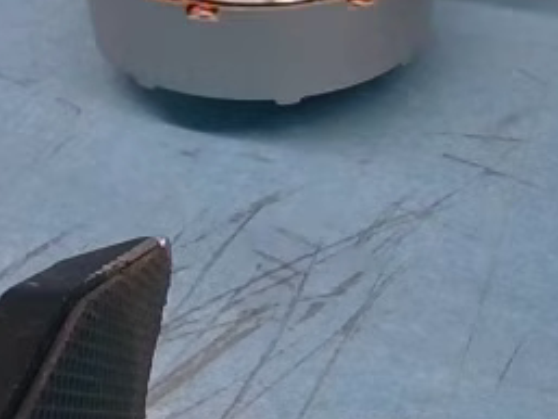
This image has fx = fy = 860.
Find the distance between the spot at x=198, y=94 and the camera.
21 centimeters
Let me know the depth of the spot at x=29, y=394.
7 centimeters
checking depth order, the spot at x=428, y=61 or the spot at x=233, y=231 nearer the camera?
the spot at x=233, y=231
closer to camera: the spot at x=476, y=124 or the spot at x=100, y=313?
the spot at x=100, y=313
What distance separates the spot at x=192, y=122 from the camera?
21 centimeters
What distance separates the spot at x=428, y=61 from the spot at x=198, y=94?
6 centimeters
